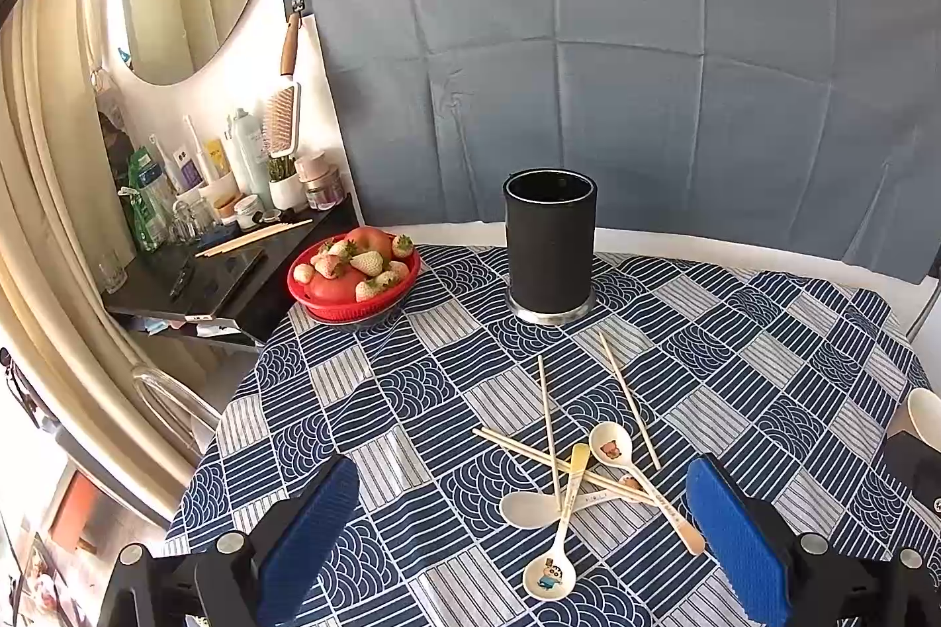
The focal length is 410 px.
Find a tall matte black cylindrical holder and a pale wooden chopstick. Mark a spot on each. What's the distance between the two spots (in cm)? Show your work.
Tall matte black cylindrical holder: at (548, 204), depth ≈ 39.7 cm
Pale wooden chopstick: at (607, 350), depth ≈ 46.2 cm
Offset across the image ≈ 16.6 cm
Depth offset = 46.2 - 39.7 = 6.5 cm
Straight-line distance = √(offset across the image² + depth offset²) = √(16.6² + 6.5²) = 17.8 cm
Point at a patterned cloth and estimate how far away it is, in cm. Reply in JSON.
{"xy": [780, 374], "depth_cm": 42.1}
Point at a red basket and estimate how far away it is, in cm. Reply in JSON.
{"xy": [328, 311], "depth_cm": 44.0}
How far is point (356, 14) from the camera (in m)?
0.433
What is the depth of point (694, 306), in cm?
51.5
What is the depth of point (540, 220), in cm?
41.2
